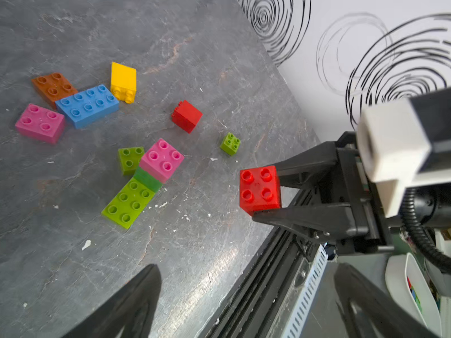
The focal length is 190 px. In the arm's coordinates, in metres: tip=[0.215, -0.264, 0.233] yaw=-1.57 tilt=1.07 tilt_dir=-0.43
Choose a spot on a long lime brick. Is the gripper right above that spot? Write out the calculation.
Long lime brick: pixel (128, 204)
Going straight down, the gripper lands at: (147, 272)
Offset right in the picture: about -0.047 m
Offset up in the picture: about 0.067 m
Picture right, in the arm's axes = (cos(yaw), sin(yaw)) = (cos(-1.57), sin(-1.57)) = (0.001, -1.000)
Picture up, in the arm's axes = (-sin(yaw), cos(yaw)) = (1.000, 0.001)
Move = offset right * picture right + offset up * picture up = -0.047 * (0.001, -1.000) + 0.067 * (1.000, 0.001) = (0.067, 0.047) m
New position = tip + move = (0.215, -0.264) + (0.067, 0.047) = (0.282, -0.217) m
Distance to move = sqrt(0.067^2 + 0.047^2) = 0.082 m
Lined up (within 0.02 m)? 0.082 >= 0.02, so no
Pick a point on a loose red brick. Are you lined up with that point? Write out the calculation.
Loose red brick: pixel (187, 116)
Going straight down, the gripper lands at: (147, 272)
Offset right in the picture: about 0.009 m
Offset up in the picture: about 0.229 m
Picture right, in the arm's axes = (cos(yaw), sin(yaw)) = (cos(-1.57), sin(-1.57)) = (0.001, -1.000)
Picture up, in the arm's axes = (-sin(yaw), cos(yaw)) = (1.000, 0.001)
Move = offset right * picture right + offset up * picture up = 0.009 * (0.001, -1.000) + 0.229 * (1.000, 0.001) = (0.229, -0.009) m
New position = tip + move = (0.215, -0.264) + (0.229, -0.009) = (0.444, -0.273) m
Distance to move = sqrt(0.229^2 + (-0.009)^2) = 0.229 m
Lined up (within 0.02 m)? 0.229 >= 0.02, so no
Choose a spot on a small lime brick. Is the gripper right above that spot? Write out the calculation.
Small lime brick: pixel (129, 159)
Going straight down, the gripper lands at: (147, 272)
Offset right in the picture: about -0.057 m
Offset up in the picture: about 0.135 m
Picture right, in the arm's axes = (cos(yaw), sin(yaw)) = (cos(-1.57), sin(-1.57)) = (0.001, -1.000)
Picture up, in the arm's axes = (-sin(yaw), cos(yaw)) = (1.000, 0.001)
Move = offset right * picture right + offset up * picture up = -0.057 * (0.001, -1.000) + 0.135 * (1.000, 0.001) = (0.135, 0.057) m
New position = tip + move = (0.215, -0.264) + (0.135, 0.057) = (0.350, -0.207) m
Distance to move = sqrt(0.135^2 + 0.057^2) = 0.147 m
Lined up (within 0.02 m)? 0.147 >= 0.02, so no
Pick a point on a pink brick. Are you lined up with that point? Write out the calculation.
Pink brick: pixel (39, 123)
Going straight down, the gripper lands at: (147, 272)
Offset right in the picture: about -0.153 m
Offset up in the picture: about 0.150 m
Picture right, in the arm's axes = (cos(yaw), sin(yaw)) = (cos(-1.57), sin(-1.57)) = (0.001, -1.000)
Picture up, in the arm's axes = (-sin(yaw), cos(yaw)) = (1.000, 0.001)
Move = offset right * picture right + offset up * picture up = -0.153 * (0.001, -1.000) + 0.150 * (1.000, 0.001) = (0.150, 0.153) m
New position = tip + move = (0.215, -0.264) + (0.150, 0.153) = (0.365, -0.111) m
Distance to move = sqrt(0.150^2 + 0.153^2) = 0.214 m
Lined up (within 0.02 m)? 0.214 >= 0.02, so no
